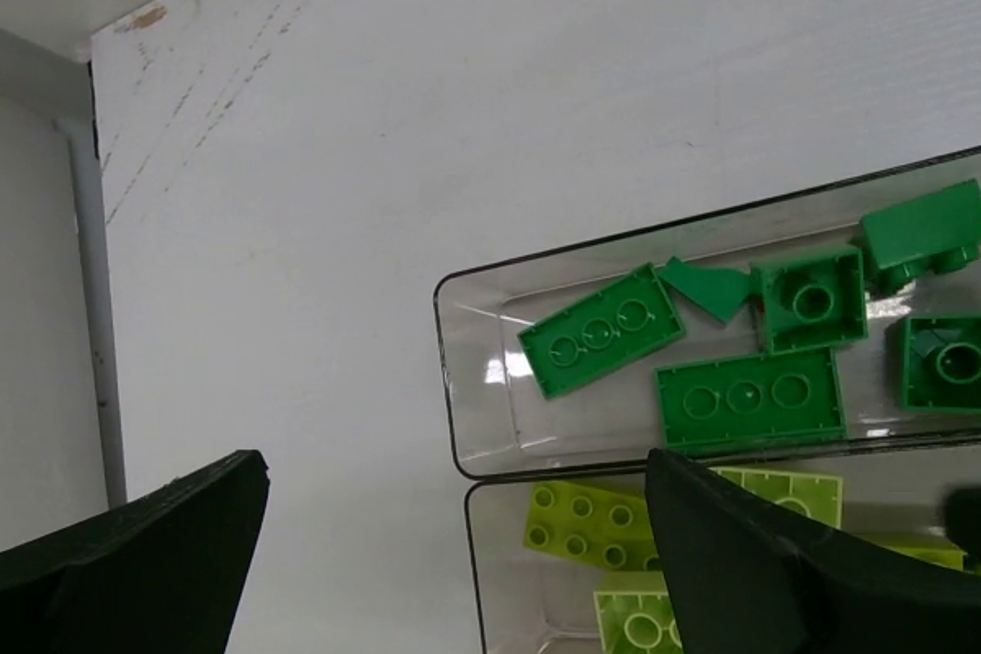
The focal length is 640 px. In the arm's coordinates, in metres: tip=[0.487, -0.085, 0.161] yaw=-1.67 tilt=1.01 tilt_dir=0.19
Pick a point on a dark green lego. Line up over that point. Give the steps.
Dark green lego: at (625, 319)
Going straight down, the gripper lands at: (599, 446)
Gap right in the picture ~ 0.015 m
Gap up in the picture ~ 0.052 m
Picture right, in the arm's axes = (cos(yaw), sin(yaw)) = (cos(-1.67), sin(-1.67)) = (-0.099, -0.995)
Picture up, in the arm's axes = (-sin(yaw), cos(yaw)) = (0.995, -0.099)
Move = gap right * picture right + gap up * picture up = 0.015 * (-0.099, -0.995) + 0.052 * (0.995, -0.099) = (0.050, -0.020) m
Target = tip + move = (0.487, -0.085) + (0.050, -0.020) = (0.537, -0.105) m
Length of the move = sqrt(0.050**2 + (-0.020)**2) = 0.054 m
Lined up before moving (within 0.02 m)? 0.054 >= 0.02, so no
